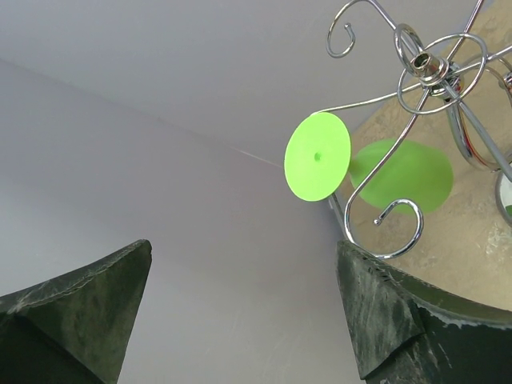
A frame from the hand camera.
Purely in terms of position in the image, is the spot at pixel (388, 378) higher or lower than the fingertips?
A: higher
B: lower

B

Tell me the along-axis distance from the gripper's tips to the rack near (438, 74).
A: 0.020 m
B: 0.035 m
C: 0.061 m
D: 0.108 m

D

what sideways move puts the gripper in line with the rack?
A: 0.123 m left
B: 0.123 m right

B

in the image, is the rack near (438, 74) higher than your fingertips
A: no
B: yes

B

